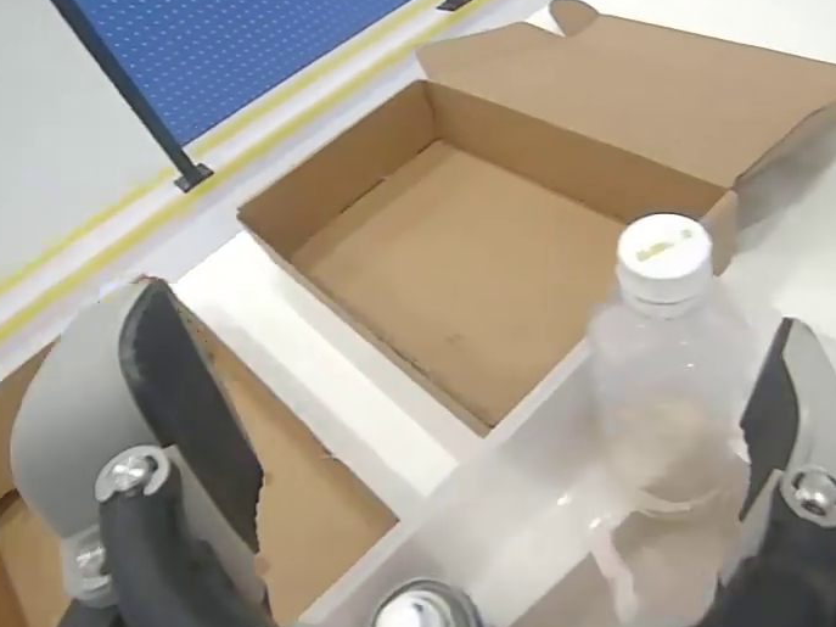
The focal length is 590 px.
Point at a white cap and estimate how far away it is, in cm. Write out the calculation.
Pixel: (665, 252)
Edges: (664, 214), (664, 312)
Size in the image = 312 - 214 = 98 px
True size ≈ 3.9 cm
Distance = focal length × true size / size in the image = 590 × 3.9 / 98 = 23.5 cm
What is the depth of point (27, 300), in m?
2.036
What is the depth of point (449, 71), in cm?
55.0
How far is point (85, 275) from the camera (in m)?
2.045
